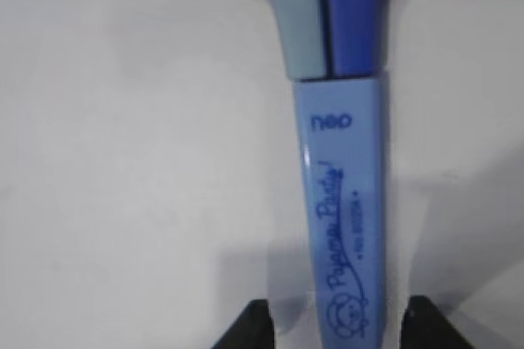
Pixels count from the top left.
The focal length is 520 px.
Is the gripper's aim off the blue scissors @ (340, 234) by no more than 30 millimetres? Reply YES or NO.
YES
